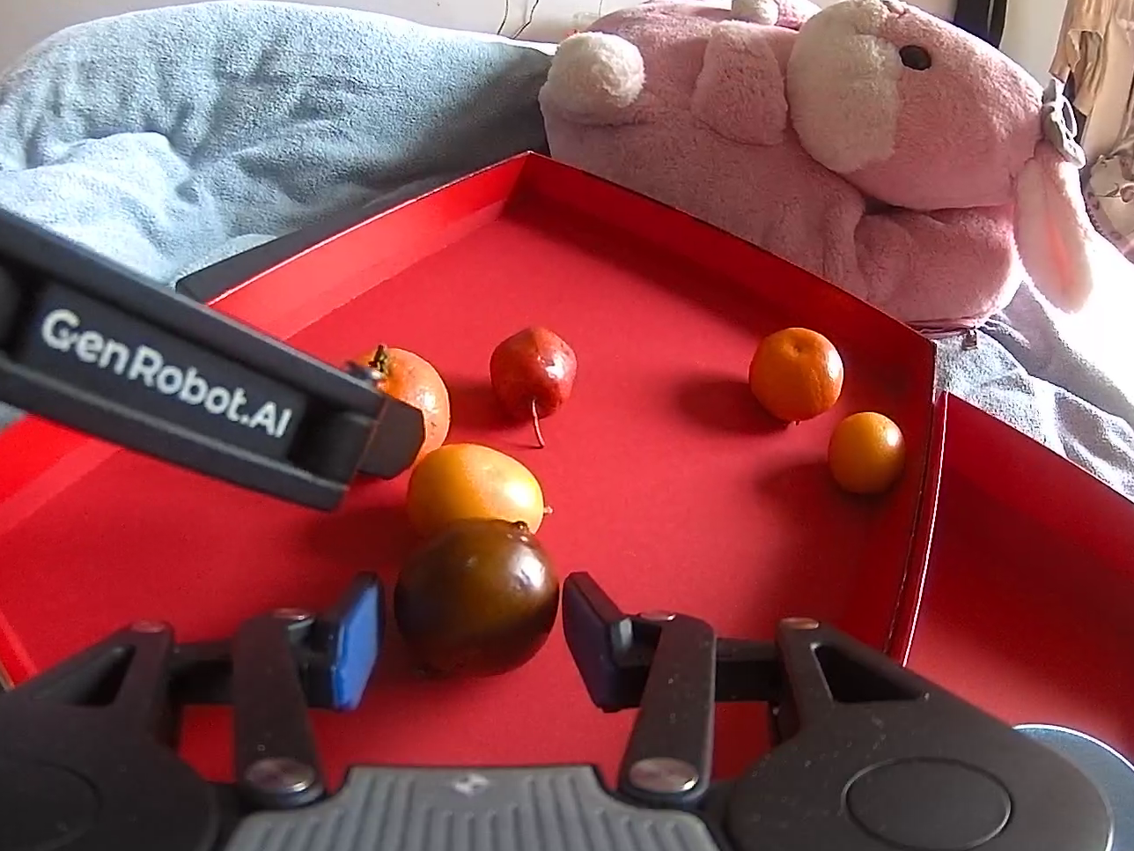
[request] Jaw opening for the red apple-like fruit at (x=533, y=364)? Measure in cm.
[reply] 3.1 cm.
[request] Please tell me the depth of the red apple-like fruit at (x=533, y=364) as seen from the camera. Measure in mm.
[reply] 221 mm.
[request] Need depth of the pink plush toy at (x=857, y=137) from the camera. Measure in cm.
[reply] 29.7 cm.
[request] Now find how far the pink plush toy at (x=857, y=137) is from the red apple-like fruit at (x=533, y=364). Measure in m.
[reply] 0.254 m.
